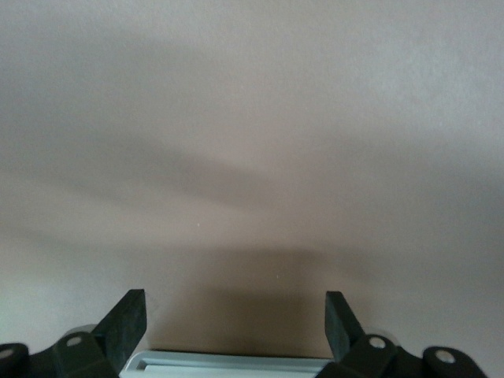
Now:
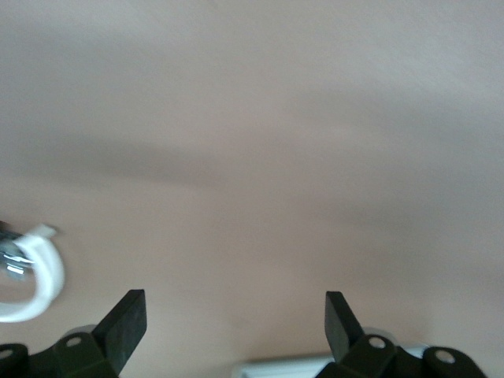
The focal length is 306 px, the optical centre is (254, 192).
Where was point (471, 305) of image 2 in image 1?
[427, 322]
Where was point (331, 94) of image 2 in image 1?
[259, 0]
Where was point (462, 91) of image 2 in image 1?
[434, 17]
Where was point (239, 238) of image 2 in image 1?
[140, 186]
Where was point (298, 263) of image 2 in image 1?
[212, 231]
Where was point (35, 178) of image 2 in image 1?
out of view
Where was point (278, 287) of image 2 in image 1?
[187, 259]
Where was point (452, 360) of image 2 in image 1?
on the gripper
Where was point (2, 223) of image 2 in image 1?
out of view
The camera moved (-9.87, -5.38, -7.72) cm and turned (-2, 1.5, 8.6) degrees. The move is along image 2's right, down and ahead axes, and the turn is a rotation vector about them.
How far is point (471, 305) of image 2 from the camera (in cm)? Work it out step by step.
Same point in image 1: (427, 322)
Lens distortion: small
Without the rotation = (427, 322) rotated by (2, -1.5, -8.6) degrees = (431, 282)
Shift in x = 431 - 471 = -40 px
Pixels from centre = 431 - 254 = 177 px
Depth = (focal length × move right - pixels from centre × move ahead) / shift = (306 × (-9.87) - 177 × (-7.72)) / (-40) = (-3020.22 - (-1366.44)) / (-40) = -1653.78 / (-40) = 41.3 cm
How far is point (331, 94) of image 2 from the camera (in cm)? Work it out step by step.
Same point in image 1: (259, 0)
Lens distortion: small
Without the rotation = (259, 0) rotated by (2, -1.5, -8.6) degrees = (221, -13)
Shift in x = 221 - 331 = -110 px
Pixels from centre = 221 - 254 = -33 px
Depth = (focal length × move right - pixels from centre × move ahead) / shift = (306 × (-9.87) - (-33) × (-7.72)) / (-110) = (-3020.22 - 254.76) / (-110) = -3274.98 / (-110) = 29.8 cm
